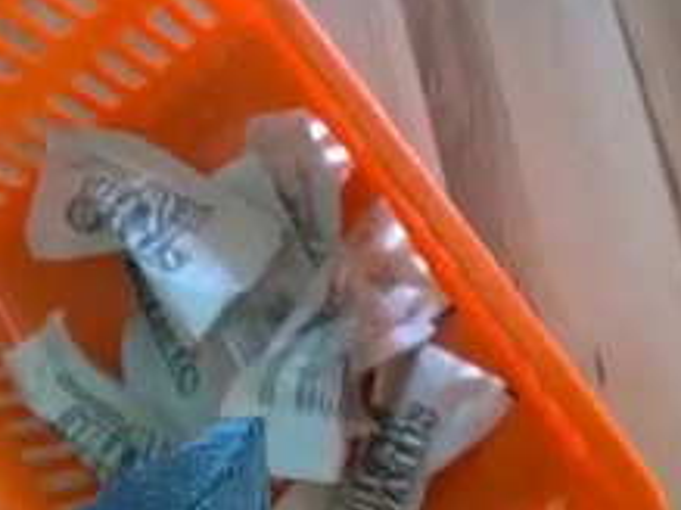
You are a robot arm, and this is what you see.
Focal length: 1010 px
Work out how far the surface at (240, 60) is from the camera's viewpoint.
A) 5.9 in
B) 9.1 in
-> B)
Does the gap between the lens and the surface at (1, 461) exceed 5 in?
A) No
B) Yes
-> B)
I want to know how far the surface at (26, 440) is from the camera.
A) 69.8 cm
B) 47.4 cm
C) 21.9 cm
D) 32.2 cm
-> C)
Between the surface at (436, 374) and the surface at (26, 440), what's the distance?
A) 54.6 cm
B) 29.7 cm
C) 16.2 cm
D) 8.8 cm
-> D)
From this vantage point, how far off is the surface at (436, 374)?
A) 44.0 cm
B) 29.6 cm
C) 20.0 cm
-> C)
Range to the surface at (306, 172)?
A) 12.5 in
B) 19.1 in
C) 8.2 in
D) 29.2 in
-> C)
